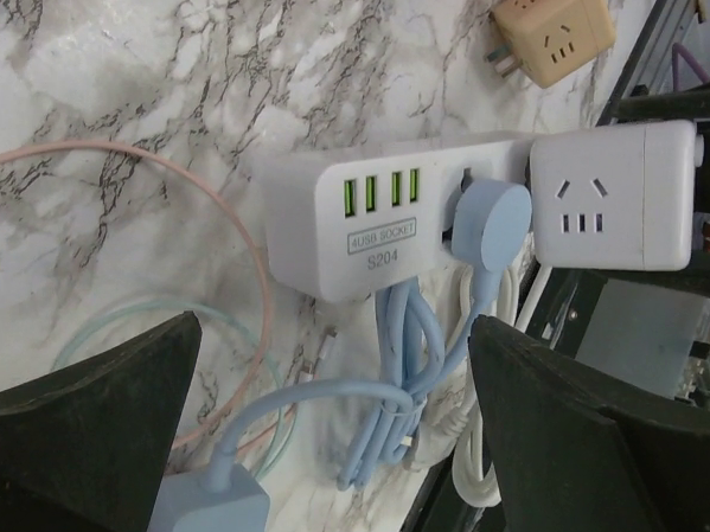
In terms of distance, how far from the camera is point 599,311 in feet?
1.756

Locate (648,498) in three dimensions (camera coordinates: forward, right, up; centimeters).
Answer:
(6.3, 4.0, -3.2)

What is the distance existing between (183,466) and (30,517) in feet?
0.587

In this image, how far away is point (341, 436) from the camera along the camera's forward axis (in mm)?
303

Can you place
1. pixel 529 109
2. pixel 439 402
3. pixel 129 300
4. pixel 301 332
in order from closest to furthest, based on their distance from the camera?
1. pixel 129 300
2. pixel 301 332
3. pixel 439 402
4. pixel 529 109

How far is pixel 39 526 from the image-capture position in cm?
7.4

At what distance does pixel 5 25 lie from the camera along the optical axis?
171mm

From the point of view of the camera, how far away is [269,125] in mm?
244

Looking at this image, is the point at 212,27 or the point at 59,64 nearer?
the point at 59,64

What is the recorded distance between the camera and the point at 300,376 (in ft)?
0.906

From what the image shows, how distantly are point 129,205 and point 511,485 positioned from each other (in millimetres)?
185

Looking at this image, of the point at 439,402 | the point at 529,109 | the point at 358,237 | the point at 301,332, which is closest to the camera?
the point at 358,237

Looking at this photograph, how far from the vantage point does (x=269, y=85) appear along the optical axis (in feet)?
0.793

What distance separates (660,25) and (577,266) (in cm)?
53.5

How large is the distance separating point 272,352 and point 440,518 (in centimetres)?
23.8

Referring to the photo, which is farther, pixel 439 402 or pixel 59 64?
pixel 439 402

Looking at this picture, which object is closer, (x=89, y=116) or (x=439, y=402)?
(x=89, y=116)

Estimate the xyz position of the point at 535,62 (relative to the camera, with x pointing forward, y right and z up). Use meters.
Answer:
(0.329, 0.129, 0.145)

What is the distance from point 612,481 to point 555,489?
2.2 centimetres

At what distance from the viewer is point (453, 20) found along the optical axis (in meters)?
0.325

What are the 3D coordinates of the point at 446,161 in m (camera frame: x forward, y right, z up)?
(0.179, 0.035, 0.040)

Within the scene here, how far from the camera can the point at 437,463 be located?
37.1 cm

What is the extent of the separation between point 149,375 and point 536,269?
39.4 cm
